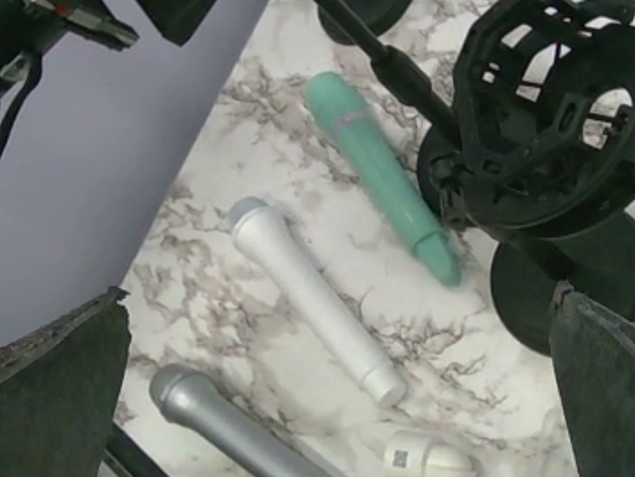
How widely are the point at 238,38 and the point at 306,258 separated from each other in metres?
0.335

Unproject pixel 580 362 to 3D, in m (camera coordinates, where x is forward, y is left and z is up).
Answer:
(0.127, -0.048, -0.023)

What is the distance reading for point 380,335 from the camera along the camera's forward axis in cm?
54.6

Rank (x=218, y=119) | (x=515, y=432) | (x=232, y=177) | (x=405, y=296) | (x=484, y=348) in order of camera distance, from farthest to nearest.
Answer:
(x=218, y=119)
(x=232, y=177)
(x=405, y=296)
(x=484, y=348)
(x=515, y=432)

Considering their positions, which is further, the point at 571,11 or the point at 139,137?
the point at 139,137

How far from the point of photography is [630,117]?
0.239 meters

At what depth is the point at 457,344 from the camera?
1.644ft

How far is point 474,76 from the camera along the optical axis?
0.295 meters

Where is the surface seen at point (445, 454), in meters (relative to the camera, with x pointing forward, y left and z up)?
(0.450, -0.082, -0.138)

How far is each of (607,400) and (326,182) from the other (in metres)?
0.526

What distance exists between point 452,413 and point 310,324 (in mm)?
137

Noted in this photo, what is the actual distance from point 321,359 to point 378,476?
0.347 ft

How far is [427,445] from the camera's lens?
1.501 ft

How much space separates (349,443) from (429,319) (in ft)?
0.360

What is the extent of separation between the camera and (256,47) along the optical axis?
76.5cm

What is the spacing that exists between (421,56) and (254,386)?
319 mm

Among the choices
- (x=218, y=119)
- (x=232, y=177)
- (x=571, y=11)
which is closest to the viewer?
(x=571, y=11)

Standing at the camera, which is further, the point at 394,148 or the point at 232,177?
the point at 232,177

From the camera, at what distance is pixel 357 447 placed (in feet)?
1.722

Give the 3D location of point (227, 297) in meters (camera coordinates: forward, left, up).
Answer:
(0.663, 0.082, -0.054)

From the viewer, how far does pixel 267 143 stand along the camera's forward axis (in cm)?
70.1

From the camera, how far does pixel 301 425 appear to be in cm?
56.4

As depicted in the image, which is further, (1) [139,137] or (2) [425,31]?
(1) [139,137]
